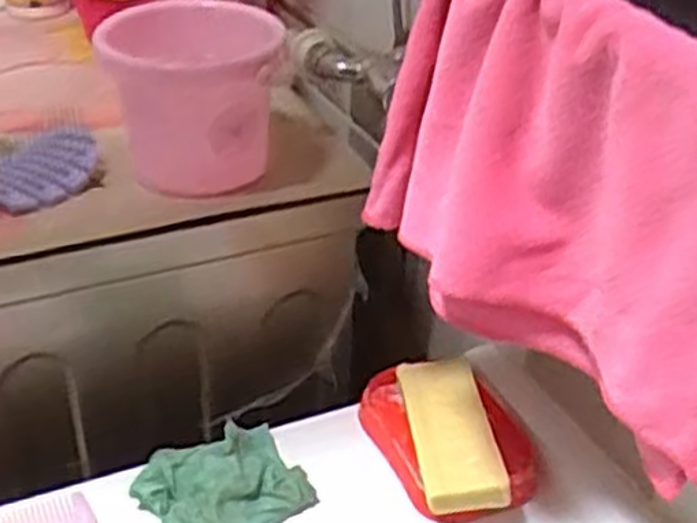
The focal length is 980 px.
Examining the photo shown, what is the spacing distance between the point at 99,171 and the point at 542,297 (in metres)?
0.38

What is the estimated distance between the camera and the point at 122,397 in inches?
29.51

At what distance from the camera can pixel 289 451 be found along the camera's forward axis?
690 millimetres

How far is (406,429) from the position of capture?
0.68 meters

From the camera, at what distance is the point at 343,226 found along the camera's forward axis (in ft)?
2.41

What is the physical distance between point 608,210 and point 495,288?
73mm

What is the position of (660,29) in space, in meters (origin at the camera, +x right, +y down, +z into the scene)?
(0.123, -0.091, 0.397)

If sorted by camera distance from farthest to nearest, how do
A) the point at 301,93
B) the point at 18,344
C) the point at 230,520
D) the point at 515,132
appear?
the point at 301,93 → the point at 18,344 → the point at 230,520 → the point at 515,132

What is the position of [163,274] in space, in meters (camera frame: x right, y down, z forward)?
(-0.131, 0.009, 0.691)

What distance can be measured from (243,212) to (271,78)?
0.10 meters

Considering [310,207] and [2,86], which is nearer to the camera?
[310,207]

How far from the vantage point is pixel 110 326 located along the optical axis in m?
0.70

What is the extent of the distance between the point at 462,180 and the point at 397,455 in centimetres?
23.9

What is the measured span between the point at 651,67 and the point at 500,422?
0.34 metres

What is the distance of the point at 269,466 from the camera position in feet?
2.11

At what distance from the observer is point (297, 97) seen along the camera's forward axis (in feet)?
2.81

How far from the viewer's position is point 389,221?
1.938ft

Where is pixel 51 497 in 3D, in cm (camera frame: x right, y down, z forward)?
(-19.7, 15.6, 63.3)

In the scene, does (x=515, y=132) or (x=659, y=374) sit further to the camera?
(x=515, y=132)

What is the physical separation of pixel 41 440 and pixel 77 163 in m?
0.21

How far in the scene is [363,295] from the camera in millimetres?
785

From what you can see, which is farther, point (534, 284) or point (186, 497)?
point (186, 497)

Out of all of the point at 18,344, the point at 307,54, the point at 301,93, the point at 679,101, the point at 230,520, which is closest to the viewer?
the point at 679,101
